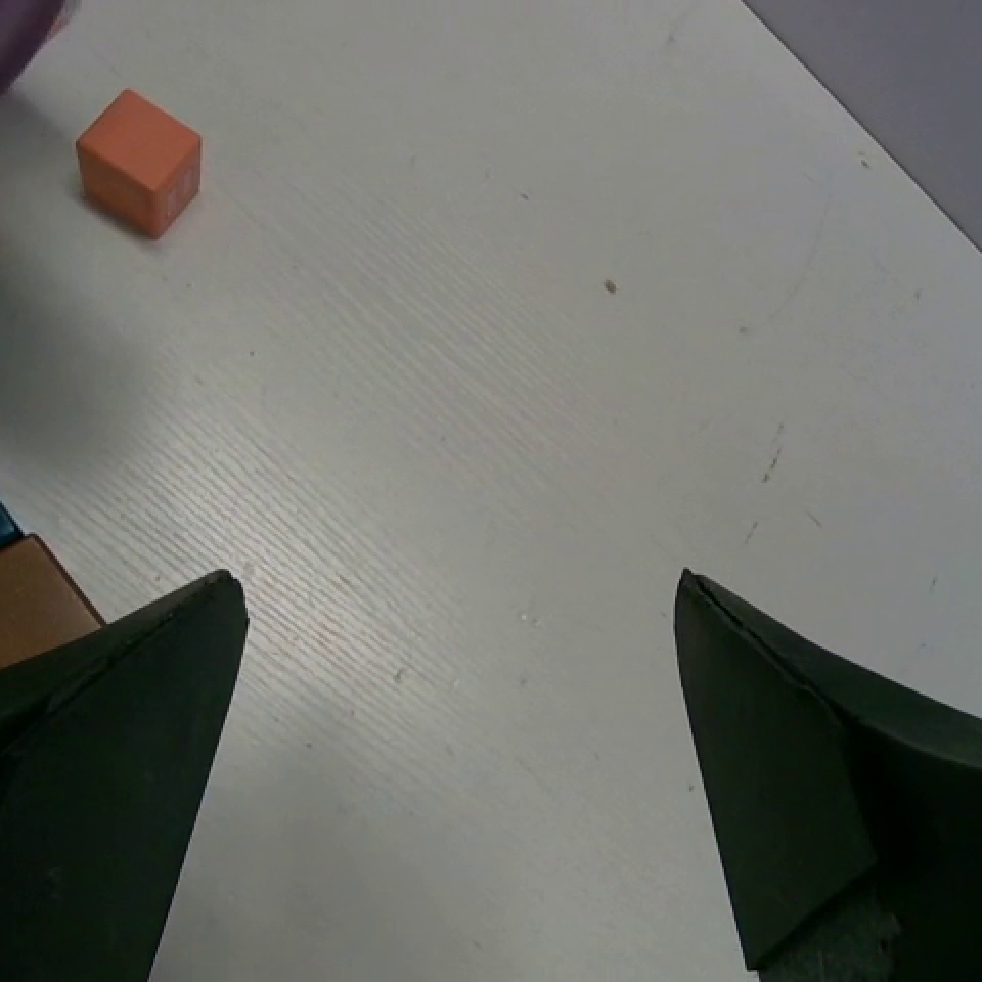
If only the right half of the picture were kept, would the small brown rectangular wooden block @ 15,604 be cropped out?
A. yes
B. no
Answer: A.
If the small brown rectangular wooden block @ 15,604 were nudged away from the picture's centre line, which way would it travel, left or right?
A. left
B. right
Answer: A.
